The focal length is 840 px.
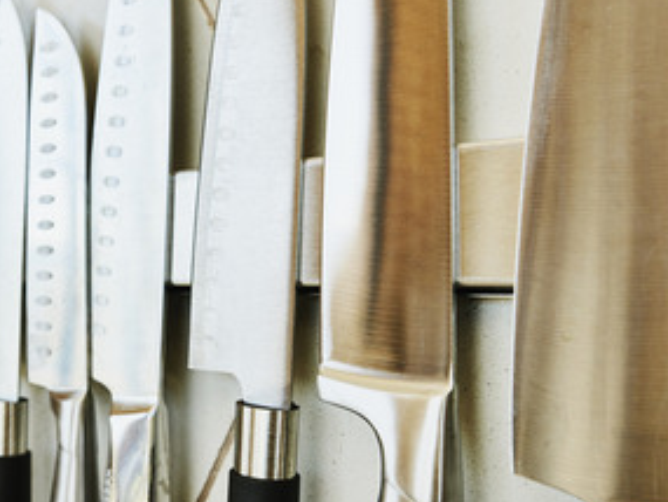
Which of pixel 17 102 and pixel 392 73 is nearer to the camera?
pixel 392 73

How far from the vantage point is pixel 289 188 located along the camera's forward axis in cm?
35

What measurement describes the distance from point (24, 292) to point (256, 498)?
0.64 feet

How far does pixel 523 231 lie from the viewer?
304mm

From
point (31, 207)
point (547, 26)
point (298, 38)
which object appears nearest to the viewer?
point (547, 26)

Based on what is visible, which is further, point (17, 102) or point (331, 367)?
point (17, 102)

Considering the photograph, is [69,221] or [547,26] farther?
[69,221]

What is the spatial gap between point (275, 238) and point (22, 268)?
0.17m

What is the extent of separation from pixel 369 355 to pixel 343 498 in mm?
90

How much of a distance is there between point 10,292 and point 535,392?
0.28 m

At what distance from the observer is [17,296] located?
0.43 meters

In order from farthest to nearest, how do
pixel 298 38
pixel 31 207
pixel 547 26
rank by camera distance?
pixel 31 207
pixel 298 38
pixel 547 26

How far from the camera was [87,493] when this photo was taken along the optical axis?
16.7 inches

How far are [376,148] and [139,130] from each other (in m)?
0.13

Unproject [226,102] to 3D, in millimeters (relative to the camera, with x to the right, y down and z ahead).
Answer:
(-49, -64, 369)

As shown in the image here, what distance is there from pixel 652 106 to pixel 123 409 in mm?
256

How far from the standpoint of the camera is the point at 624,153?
29 centimetres

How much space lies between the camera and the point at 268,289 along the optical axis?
35 centimetres

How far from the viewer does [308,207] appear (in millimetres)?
360

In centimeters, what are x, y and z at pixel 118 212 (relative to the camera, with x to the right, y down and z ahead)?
(-11, -2, 40)

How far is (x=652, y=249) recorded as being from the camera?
0.93ft

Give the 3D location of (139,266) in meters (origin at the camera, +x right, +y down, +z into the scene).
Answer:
(-0.09, 0.01, 0.39)

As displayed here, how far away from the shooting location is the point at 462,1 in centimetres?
36
